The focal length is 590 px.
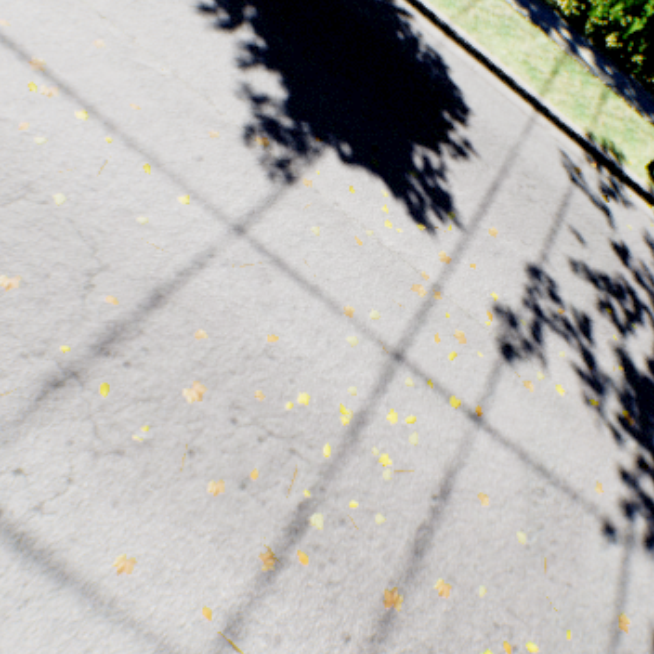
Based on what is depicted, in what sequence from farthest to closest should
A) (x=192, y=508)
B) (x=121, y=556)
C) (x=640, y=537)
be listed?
1. (x=640, y=537)
2. (x=192, y=508)
3. (x=121, y=556)

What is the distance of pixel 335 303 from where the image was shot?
17.4 feet

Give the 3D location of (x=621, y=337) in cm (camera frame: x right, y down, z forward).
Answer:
(347, 10, 679)

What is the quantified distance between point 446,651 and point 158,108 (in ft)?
16.4

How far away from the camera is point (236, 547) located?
412cm

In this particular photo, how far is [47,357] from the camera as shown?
414 centimetres

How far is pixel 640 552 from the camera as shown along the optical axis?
548 centimetres

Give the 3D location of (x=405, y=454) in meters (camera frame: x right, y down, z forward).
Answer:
(0.65, 1.00, 4.93)

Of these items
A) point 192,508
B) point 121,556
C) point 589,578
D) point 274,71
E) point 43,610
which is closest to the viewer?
point 43,610

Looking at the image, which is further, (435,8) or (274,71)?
(435,8)

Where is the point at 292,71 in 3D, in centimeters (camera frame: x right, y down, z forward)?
(-38, -291, 647)

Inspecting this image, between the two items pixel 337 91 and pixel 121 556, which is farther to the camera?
pixel 337 91

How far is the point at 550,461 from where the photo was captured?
5.52m

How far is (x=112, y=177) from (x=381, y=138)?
10.0ft

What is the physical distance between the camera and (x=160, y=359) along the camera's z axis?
14.6 feet

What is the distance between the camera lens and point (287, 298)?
511cm

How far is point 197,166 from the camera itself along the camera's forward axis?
5338 mm

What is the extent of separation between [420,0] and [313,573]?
25.5ft

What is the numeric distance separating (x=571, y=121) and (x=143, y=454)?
25.1 feet

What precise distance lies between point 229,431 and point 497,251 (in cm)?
372

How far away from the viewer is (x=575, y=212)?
7.59m

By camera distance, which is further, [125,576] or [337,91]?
[337,91]

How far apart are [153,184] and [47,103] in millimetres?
1099
